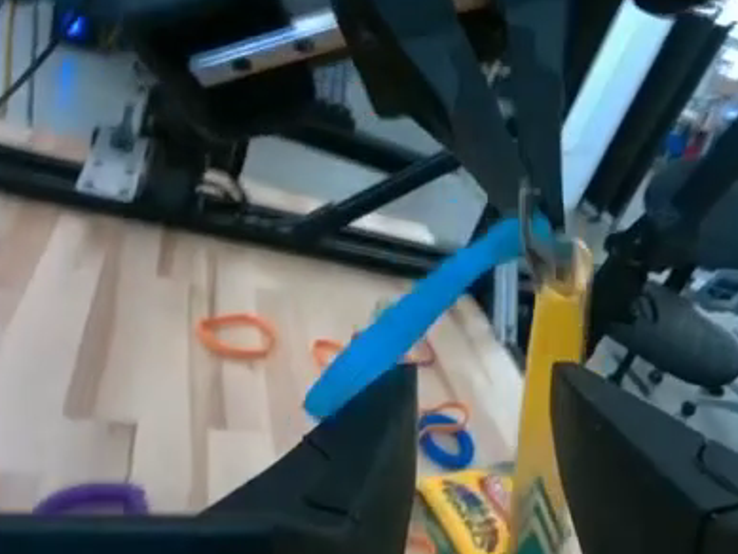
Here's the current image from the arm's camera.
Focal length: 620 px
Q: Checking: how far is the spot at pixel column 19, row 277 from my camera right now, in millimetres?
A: around 497 millimetres
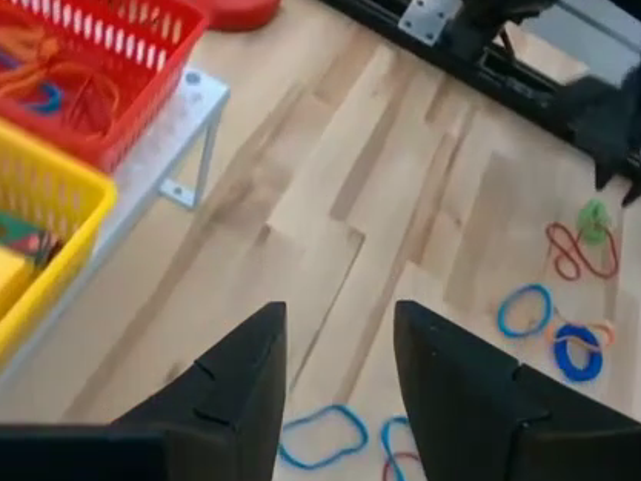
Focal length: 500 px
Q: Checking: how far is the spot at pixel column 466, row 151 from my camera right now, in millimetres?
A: around 568 millimetres
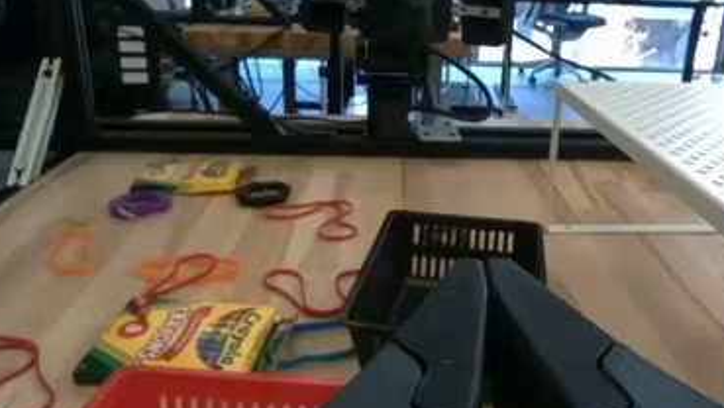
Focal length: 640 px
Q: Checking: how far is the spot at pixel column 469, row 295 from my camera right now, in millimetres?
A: around 88 millimetres
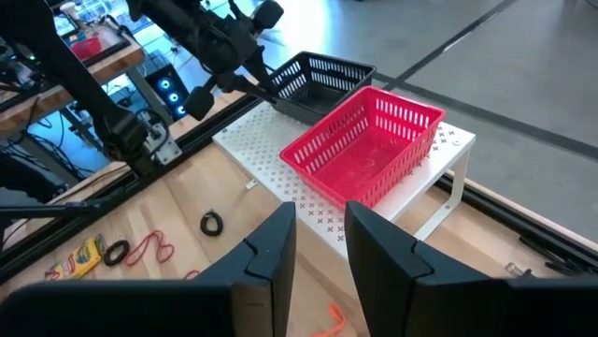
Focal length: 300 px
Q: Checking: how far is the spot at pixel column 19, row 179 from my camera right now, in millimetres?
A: around 1852 millimetres
